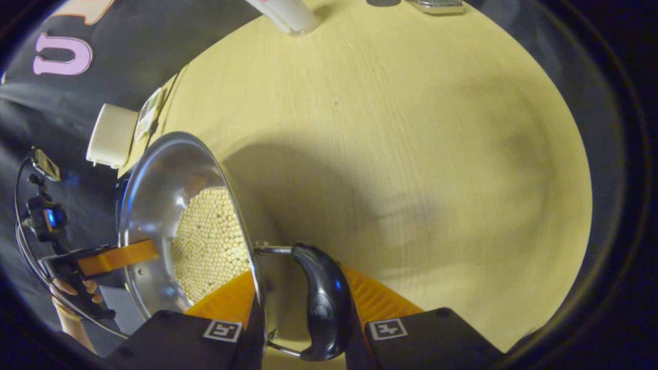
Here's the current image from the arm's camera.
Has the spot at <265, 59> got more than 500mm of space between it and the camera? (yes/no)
No
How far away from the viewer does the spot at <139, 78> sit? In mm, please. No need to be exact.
362mm
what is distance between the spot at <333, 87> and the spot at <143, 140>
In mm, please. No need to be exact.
579mm
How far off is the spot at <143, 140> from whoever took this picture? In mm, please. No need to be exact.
434mm
